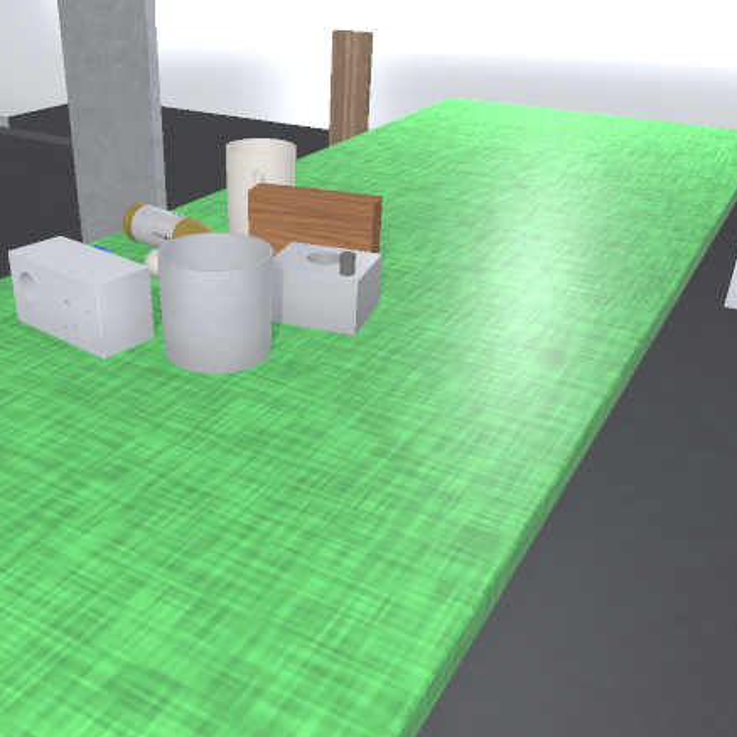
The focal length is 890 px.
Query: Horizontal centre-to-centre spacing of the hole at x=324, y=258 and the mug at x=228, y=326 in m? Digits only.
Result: 0.132
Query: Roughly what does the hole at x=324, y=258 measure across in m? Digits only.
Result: 0.034
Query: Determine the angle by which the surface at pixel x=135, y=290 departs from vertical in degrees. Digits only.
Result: 0
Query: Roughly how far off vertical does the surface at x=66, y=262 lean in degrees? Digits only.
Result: 89
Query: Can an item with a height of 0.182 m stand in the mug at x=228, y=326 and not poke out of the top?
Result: no
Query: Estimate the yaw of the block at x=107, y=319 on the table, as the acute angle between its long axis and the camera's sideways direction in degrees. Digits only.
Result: 36
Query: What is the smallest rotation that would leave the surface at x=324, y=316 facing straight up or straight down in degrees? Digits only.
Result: 90
